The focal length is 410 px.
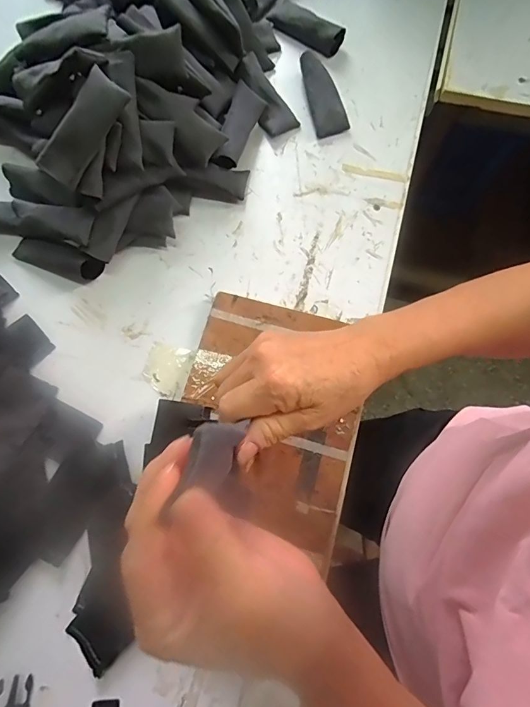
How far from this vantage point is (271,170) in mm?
503

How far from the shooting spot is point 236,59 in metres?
0.496

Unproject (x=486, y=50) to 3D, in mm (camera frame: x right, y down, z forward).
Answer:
(291, -398, 534)

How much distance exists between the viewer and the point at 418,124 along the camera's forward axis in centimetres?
50.2

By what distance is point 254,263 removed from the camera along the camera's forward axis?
0.471 m

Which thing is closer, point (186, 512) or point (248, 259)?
point (186, 512)

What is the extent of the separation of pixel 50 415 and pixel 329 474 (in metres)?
0.293

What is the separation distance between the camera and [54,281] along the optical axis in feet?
1.562

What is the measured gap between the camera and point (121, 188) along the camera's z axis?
43.0cm

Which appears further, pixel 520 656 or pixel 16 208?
pixel 16 208

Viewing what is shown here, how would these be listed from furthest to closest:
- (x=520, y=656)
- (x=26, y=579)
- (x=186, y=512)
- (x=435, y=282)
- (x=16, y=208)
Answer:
(x=435, y=282) → (x=16, y=208) → (x=26, y=579) → (x=520, y=656) → (x=186, y=512)

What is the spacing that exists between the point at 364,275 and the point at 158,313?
0.777 feet

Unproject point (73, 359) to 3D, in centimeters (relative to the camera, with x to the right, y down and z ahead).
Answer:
(-21.2, 0.7, 45.2)

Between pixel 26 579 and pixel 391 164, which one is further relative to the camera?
pixel 391 164

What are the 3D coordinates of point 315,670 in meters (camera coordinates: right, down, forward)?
(0.022, 0.138, 0.178)

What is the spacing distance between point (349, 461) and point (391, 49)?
534 mm

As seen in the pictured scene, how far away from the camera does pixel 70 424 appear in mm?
427

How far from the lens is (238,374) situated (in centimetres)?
25.8

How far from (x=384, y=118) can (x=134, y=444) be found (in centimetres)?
48.5

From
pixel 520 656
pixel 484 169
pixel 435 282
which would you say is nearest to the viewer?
pixel 520 656

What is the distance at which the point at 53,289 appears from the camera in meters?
0.472

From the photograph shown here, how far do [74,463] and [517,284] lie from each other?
1.408 ft

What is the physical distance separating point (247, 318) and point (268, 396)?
0.213 metres
